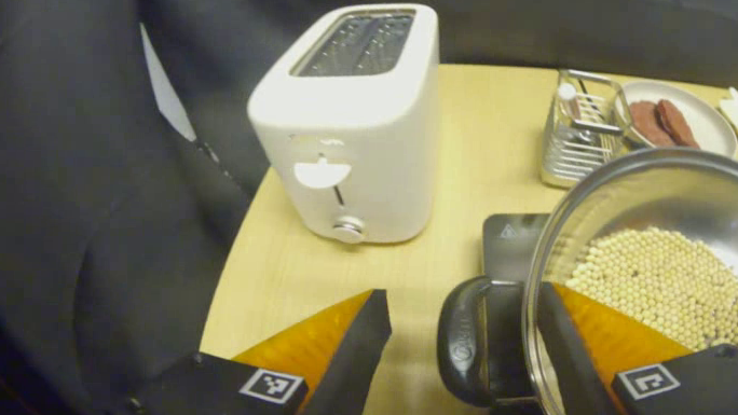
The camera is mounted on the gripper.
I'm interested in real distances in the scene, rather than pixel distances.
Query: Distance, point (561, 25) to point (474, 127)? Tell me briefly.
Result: Roughly 25.8 cm.
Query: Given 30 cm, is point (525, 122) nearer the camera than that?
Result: no
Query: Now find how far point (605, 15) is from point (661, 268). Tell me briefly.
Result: About 46.1 cm.
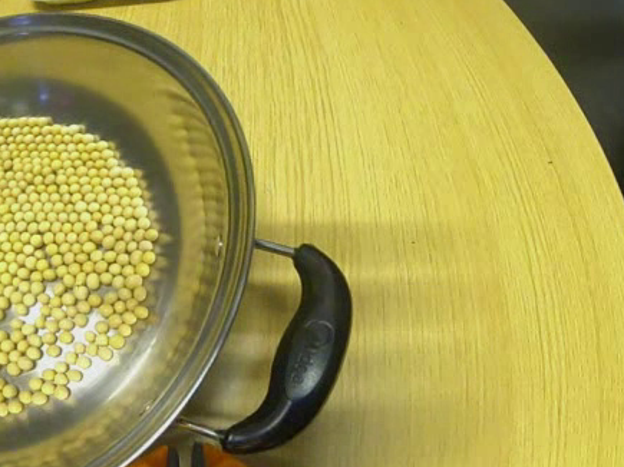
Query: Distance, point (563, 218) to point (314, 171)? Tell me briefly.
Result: Roughly 17.0 cm.
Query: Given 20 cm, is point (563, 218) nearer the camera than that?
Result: no
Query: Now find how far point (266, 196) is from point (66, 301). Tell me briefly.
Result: About 11.8 cm.
